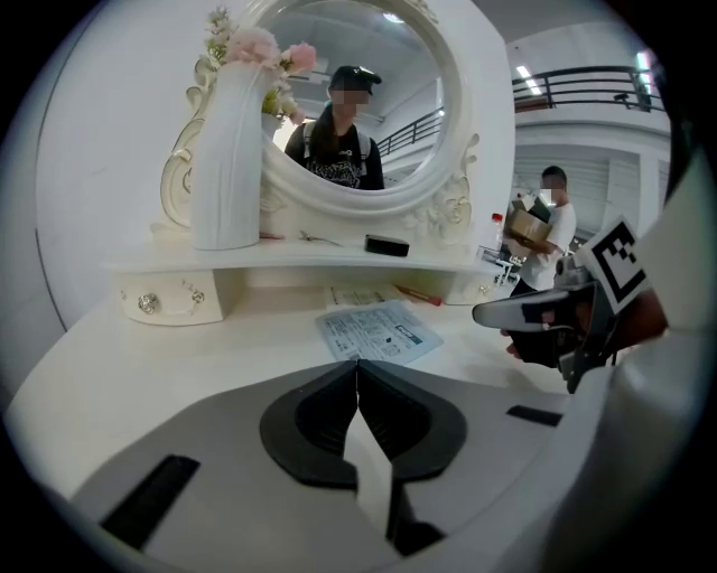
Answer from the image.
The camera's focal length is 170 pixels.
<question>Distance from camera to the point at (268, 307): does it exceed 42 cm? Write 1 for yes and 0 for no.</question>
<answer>0</answer>
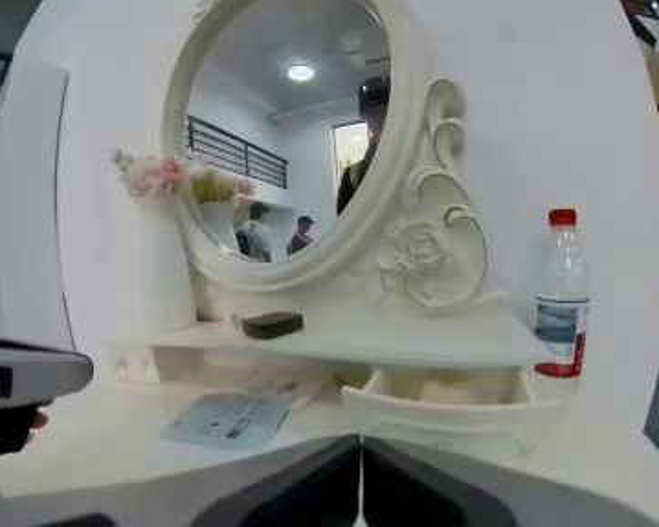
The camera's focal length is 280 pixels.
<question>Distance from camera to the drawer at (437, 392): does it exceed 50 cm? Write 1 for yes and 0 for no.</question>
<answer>0</answer>
